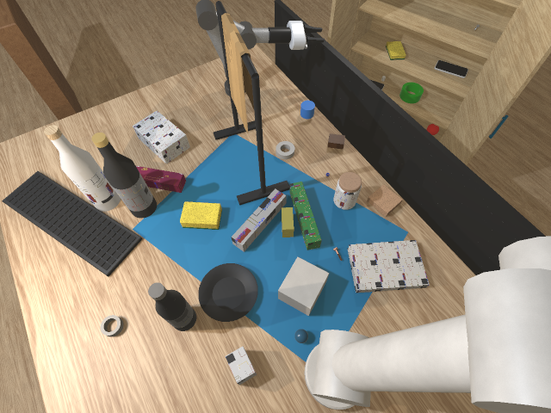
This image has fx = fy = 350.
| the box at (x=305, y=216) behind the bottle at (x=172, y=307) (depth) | 24cm |
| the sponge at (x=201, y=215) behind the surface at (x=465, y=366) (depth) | 61cm |
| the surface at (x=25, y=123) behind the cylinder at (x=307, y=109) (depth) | 95cm |
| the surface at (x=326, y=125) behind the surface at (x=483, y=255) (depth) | 19cm |
